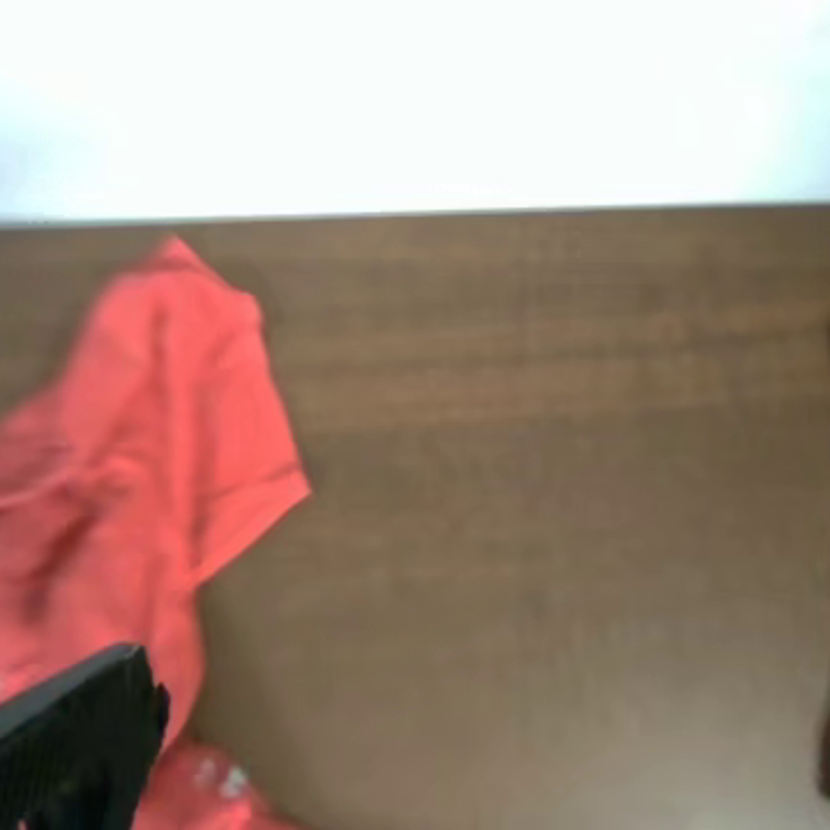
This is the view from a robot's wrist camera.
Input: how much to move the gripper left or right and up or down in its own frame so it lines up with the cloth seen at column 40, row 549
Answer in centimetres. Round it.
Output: 24 cm to the left and 15 cm down
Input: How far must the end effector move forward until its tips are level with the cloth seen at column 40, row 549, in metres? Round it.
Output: About 0.25 m
